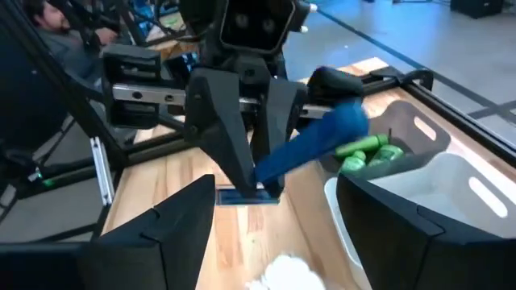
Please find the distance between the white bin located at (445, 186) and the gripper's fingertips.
Approx. 393 millimetres.
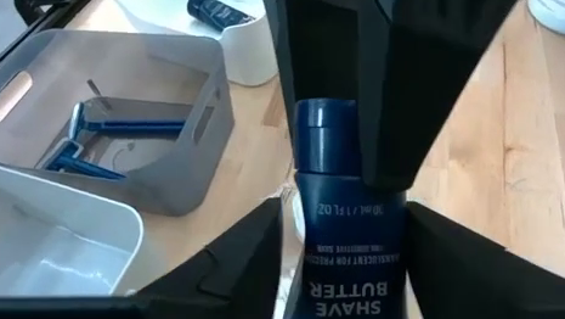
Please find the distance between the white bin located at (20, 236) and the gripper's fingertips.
Approx. 331 millimetres.
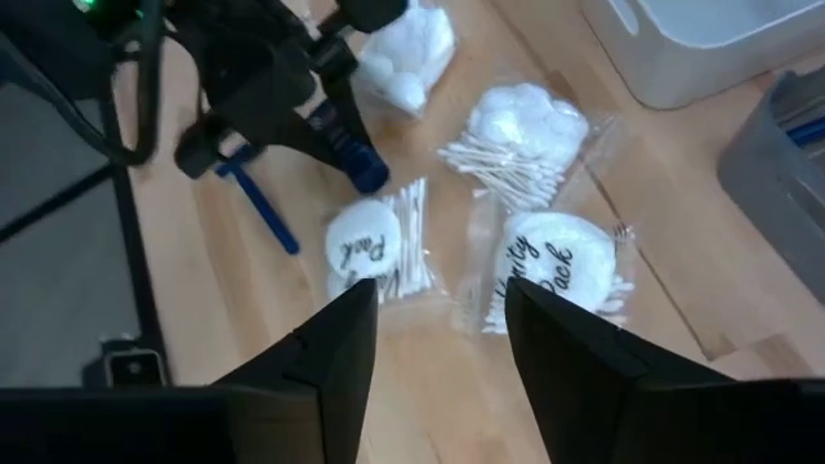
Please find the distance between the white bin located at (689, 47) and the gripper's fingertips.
Approx. 203 millimetres.
